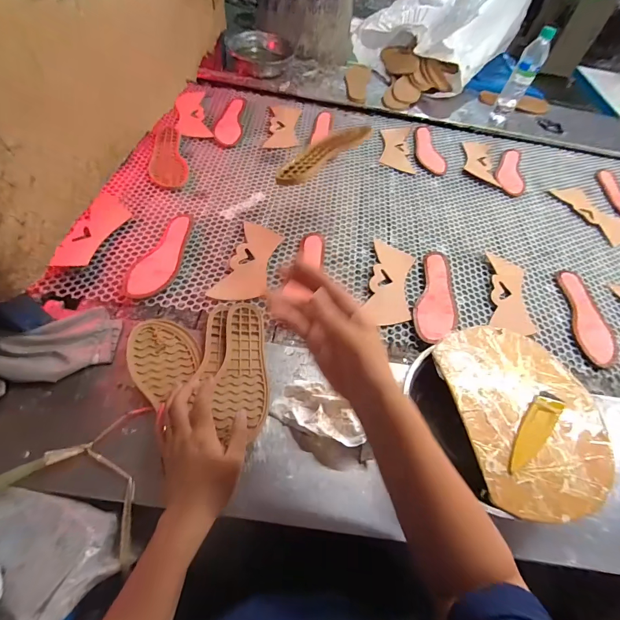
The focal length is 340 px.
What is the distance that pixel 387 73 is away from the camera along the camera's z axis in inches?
42.67

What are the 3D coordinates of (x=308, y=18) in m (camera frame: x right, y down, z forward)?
(-0.004, -0.867, 1.006)

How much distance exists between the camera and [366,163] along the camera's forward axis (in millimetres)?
867

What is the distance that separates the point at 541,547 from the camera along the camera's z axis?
0.421 m

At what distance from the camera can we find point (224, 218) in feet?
2.333

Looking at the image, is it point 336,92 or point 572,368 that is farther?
point 336,92

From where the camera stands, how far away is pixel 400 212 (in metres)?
0.776

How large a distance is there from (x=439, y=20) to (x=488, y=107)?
292 mm

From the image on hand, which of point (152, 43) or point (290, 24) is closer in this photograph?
point (152, 43)

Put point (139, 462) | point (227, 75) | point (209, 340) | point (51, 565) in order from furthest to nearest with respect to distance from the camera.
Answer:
1. point (227, 75)
2. point (209, 340)
3. point (139, 462)
4. point (51, 565)

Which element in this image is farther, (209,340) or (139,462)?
(209,340)

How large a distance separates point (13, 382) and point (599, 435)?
0.758 metres

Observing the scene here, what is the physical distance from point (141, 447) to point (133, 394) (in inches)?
2.93

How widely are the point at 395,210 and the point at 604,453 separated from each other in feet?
1.863

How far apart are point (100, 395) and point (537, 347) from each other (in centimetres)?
61.6

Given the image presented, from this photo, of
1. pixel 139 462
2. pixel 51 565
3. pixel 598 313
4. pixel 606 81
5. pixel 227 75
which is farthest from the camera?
pixel 606 81

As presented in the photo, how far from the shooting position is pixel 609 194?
0.899m

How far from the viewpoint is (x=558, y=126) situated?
102.3cm

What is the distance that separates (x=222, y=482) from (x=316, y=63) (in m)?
1.219

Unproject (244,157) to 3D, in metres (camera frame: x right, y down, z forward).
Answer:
(-0.162, -0.375, 0.832)

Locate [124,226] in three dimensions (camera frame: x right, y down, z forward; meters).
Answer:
(-0.364, -0.164, 0.664)

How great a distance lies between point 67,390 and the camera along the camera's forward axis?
454 millimetres

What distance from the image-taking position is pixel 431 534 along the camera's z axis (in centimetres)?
30.5
